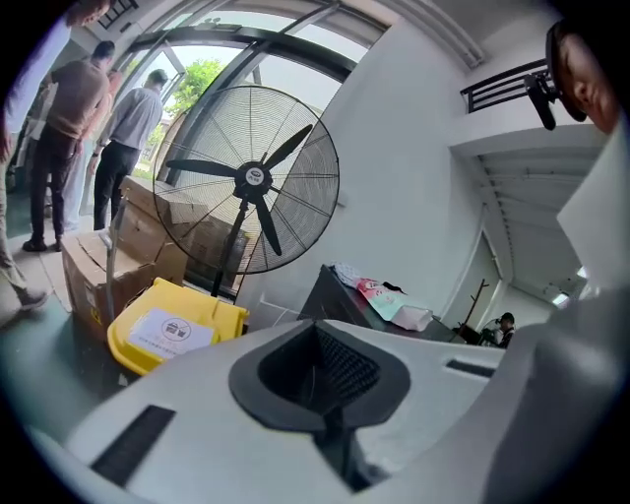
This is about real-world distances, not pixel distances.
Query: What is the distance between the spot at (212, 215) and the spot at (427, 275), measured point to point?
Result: roughly 1766 millimeters
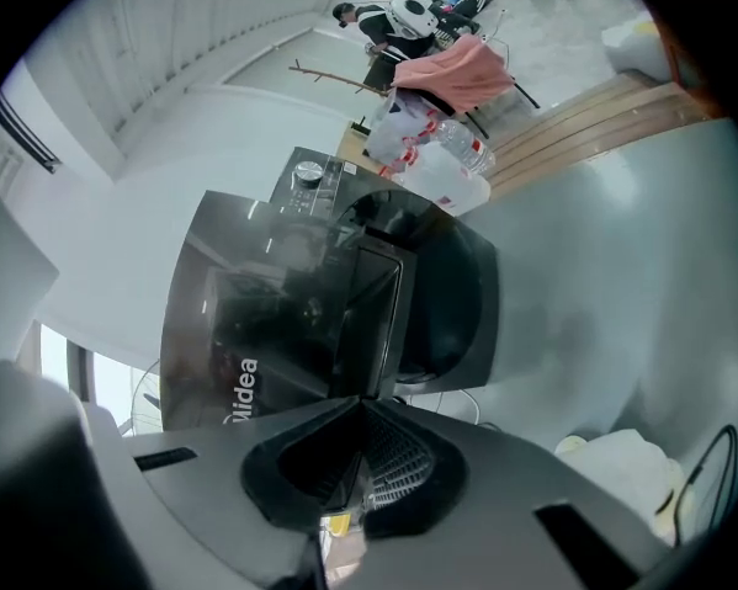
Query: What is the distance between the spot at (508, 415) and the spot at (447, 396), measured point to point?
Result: roughly 274 millimeters
